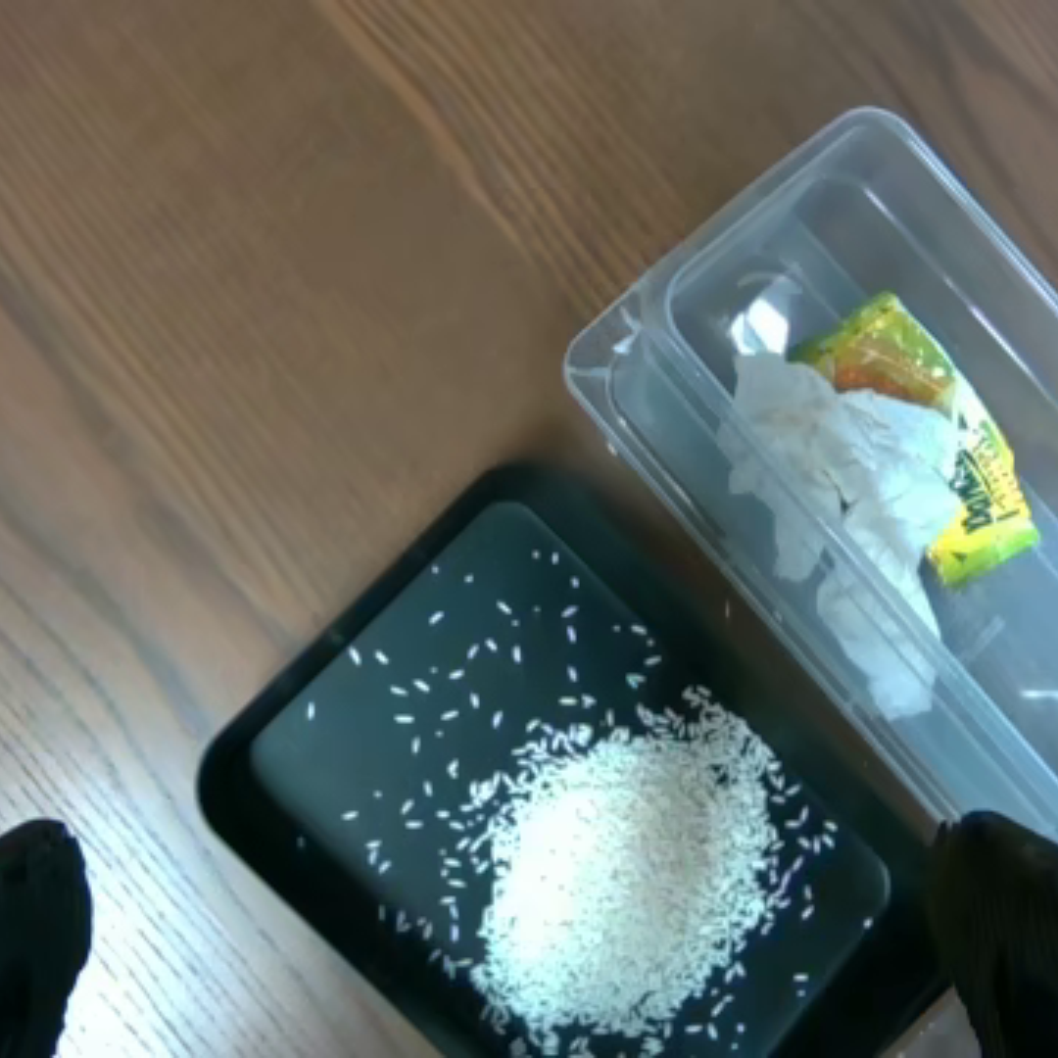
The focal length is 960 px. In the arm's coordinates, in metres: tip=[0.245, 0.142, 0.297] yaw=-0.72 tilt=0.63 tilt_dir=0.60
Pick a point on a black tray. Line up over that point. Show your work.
Black tray: pixel (310, 762)
Where the gripper would land: (364, 722)
Offset right in the image ≈ -0.022 m
Offset up in the image ≈ -0.016 m
Image right, in the arm's axes = (cos(yaw), sin(yaw)) = (cos(-0.72), sin(-0.72)) = (0.752, -0.659)
Image up, in the arm's axes = (-sin(yaw), cos(yaw)) = (0.659, 0.752)
Move = offset right × image right + offset up × image up = -0.022 × (0.752, -0.659) + (-0.016) × (0.659, 0.752) = (-0.027, 0.002) m
Goal = tip + move = (0.245, 0.142) + (-0.027, 0.002) = (0.218, 0.144) m
Length of the move = √((-0.027)² + 0.002²) = 0.027 m
Lined up already (within 0.02 m)? 0.027 ≥ 0.02, so no
